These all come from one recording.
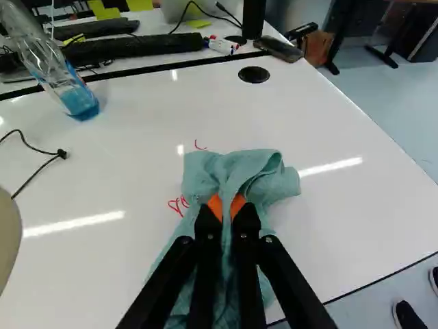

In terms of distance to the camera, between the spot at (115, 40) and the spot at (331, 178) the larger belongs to the spot at (115, 40).
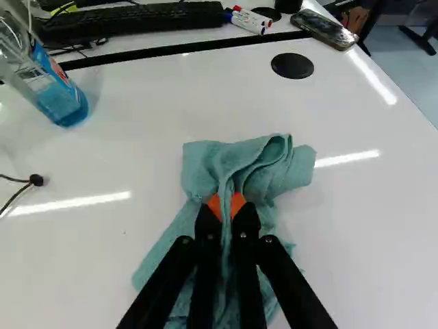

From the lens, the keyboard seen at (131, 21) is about 37.8 cm away.
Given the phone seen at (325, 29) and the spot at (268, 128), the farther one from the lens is the phone seen at (325, 29).
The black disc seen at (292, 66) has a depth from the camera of 34.4 cm.
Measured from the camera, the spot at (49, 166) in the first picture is 30.0 cm away.
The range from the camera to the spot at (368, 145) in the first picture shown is 32.3 cm.
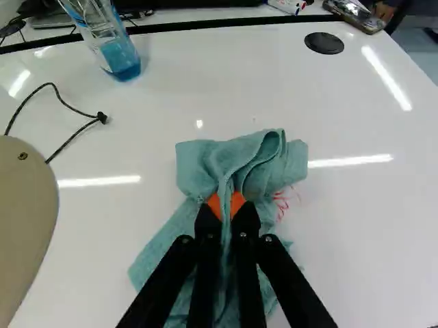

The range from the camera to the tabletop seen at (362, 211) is 21.0 cm.
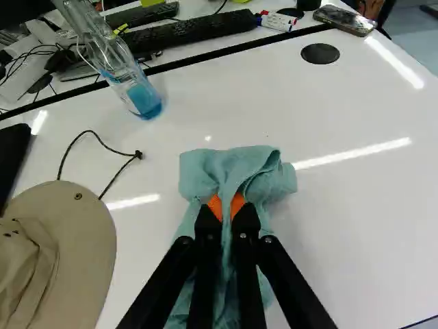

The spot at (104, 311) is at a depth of 20.9 cm.
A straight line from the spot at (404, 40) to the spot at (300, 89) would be 236.8 cm long.
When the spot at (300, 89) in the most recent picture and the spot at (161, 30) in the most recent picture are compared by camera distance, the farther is the spot at (161, 30) in the most recent picture.
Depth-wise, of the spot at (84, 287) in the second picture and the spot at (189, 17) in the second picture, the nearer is the spot at (84, 287) in the second picture.
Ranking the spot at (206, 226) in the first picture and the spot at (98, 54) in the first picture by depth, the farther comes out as the spot at (98, 54) in the first picture.
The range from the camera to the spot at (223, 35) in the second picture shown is 39.6 cm.
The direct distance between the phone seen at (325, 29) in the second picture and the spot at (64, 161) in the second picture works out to 60.9 cm.
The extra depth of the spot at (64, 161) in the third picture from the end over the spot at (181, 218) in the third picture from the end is 6.4 cm.
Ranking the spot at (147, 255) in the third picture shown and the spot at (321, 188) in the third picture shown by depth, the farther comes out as the spot at (321, 188) in the third picture shown.
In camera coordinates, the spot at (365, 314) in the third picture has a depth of 16.3 cm.
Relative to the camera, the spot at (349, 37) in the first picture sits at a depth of 199.1 cm.
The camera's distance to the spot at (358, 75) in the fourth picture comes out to 35.5 cm.
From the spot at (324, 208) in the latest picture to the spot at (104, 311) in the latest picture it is 33.3 cm.
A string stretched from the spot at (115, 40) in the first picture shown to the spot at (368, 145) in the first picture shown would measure 77.9 cm.
